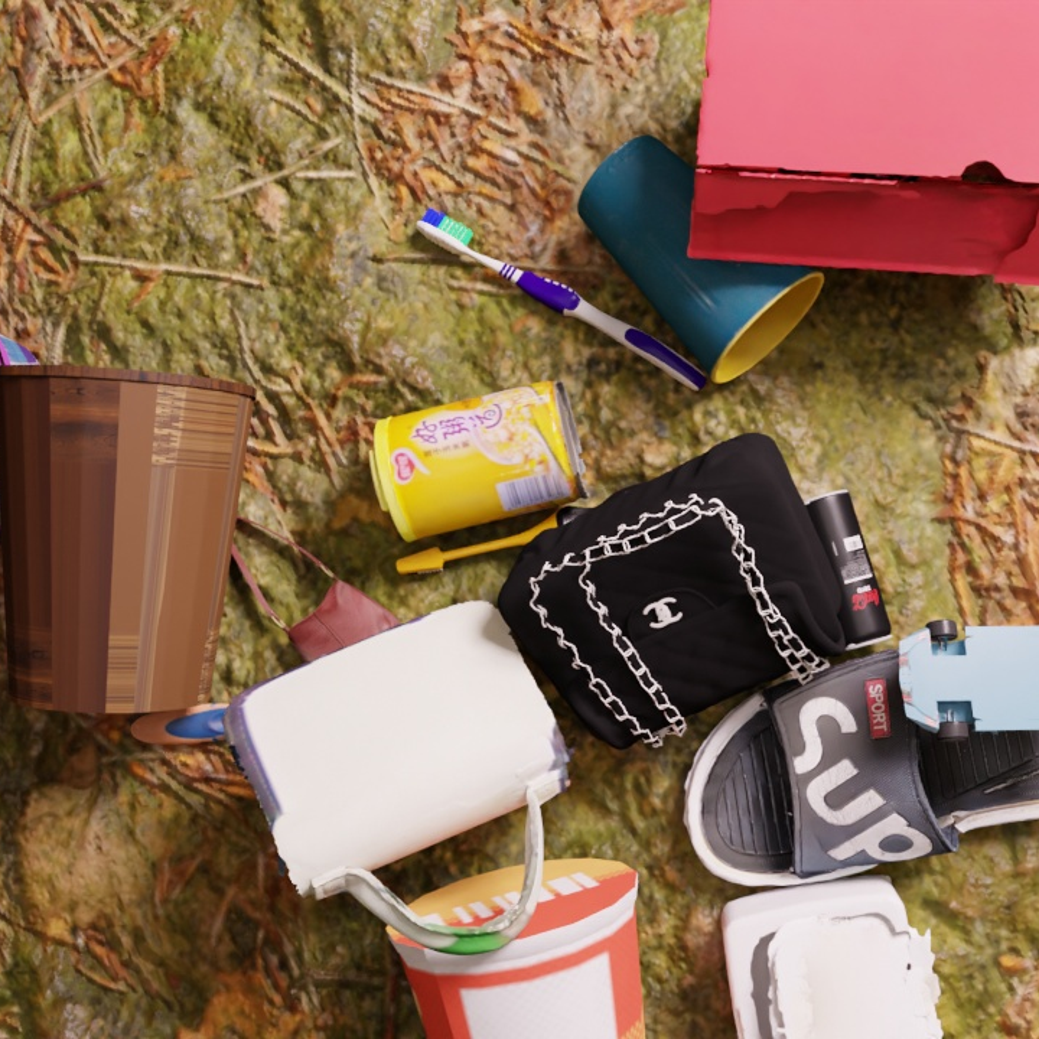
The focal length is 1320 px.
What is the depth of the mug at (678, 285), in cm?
70.1
